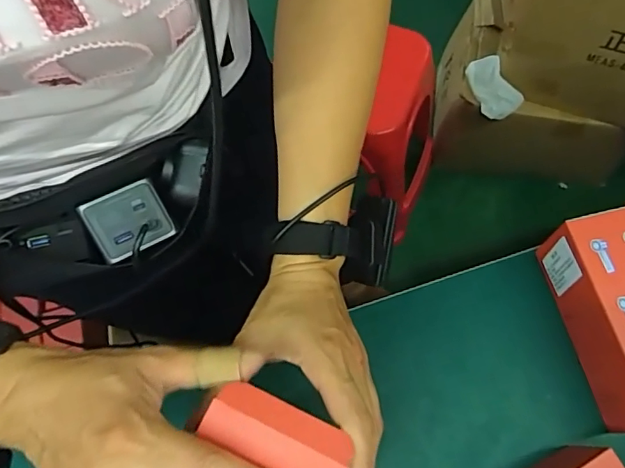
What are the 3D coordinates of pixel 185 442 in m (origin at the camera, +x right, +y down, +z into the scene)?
(-0.061, 0.103, 0.257)

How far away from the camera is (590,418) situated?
1.403 ft

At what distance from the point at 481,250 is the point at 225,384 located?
1122 mm

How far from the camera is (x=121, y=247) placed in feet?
1.186

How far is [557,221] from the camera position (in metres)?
1.251

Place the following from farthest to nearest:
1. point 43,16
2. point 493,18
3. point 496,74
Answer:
point 493,18 > point 496,74 > point 43,16

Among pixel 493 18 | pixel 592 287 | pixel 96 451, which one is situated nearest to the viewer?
pixel 96 451

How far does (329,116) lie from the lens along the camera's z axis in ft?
1.107

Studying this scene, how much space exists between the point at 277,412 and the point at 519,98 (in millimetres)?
915

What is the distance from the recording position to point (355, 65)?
1.090 feet

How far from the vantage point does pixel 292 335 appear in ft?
1.020

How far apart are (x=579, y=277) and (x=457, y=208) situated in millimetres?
932

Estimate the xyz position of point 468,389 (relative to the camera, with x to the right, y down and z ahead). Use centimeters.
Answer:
(14.6, 14.4, 44.3)

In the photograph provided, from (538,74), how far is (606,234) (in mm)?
647

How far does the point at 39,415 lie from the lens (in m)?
0.278

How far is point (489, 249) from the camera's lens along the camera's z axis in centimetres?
127.6

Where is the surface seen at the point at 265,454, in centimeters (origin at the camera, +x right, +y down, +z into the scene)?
(-2.3, 11.5, 26.5)

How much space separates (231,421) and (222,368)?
29mm

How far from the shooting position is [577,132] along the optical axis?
1.067 meters

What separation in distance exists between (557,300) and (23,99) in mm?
458

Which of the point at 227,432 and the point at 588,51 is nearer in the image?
the point at 227,432

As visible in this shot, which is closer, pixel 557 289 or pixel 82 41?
pixel 82 41
